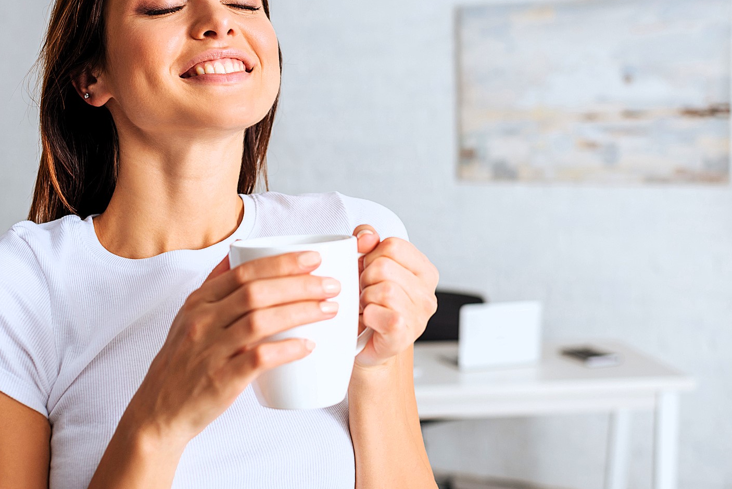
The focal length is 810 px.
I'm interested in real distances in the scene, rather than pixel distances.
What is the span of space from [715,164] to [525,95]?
0.87 meters

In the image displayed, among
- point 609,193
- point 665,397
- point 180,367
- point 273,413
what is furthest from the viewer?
point 609,193

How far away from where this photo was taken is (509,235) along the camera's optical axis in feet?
12.4

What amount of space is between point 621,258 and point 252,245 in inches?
126

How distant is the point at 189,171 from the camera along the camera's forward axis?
949mm

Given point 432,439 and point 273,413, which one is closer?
point 273,413

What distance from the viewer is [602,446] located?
12.1 feet

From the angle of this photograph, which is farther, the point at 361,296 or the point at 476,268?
the point at 476,268

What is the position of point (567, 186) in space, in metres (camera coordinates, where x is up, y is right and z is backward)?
(0.26, 0.91, -3.64)

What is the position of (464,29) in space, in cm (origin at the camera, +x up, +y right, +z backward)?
(101, 46, -376)

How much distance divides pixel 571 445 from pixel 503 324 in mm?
1327

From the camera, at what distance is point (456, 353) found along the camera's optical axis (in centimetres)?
292

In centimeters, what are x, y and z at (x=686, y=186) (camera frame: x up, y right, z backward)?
(25, 137, -345)

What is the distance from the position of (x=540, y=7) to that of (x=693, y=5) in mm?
641

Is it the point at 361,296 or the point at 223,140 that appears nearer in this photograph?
the point at 361,296

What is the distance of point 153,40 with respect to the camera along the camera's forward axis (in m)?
0.86

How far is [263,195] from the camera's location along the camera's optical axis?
1084 mm

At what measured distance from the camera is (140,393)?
683 mm

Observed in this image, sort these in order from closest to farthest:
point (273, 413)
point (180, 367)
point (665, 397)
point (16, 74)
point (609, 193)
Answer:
point (180, 367)
point (273, 413)
point (665, 397)
point (609, 193)
point (16, 74)

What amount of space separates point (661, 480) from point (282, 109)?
2.51 meters

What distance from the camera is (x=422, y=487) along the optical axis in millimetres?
944

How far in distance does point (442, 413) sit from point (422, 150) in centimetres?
166

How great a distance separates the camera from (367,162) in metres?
4.01
